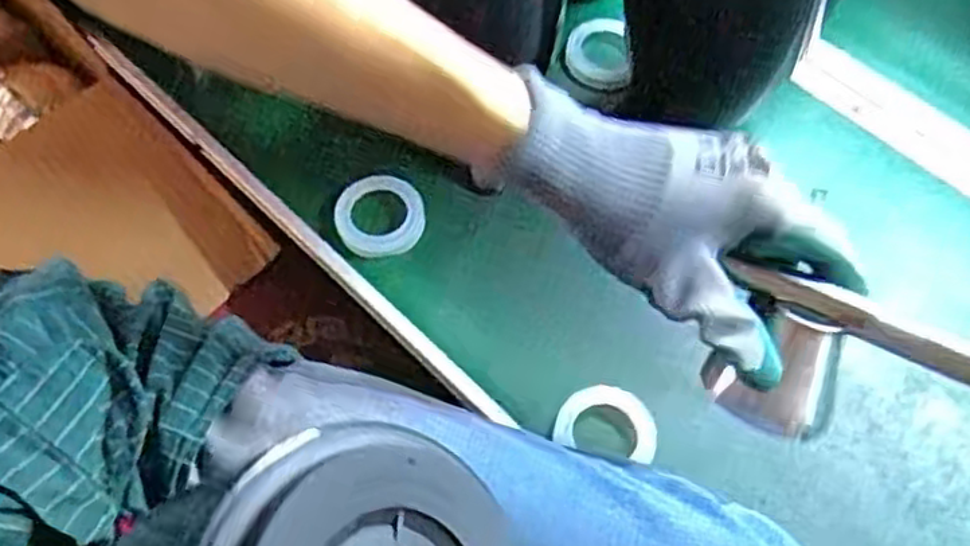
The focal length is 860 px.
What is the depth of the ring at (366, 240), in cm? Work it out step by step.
Endpoints: (333, 216), (426, 216)
Actual size ~ 6.2 cm
Apparent size = 426 - 333 = 93 px
Distance from the camera = focal length * actual size / apparent size = 860 * 6.2 / 93 = 57.3 cm
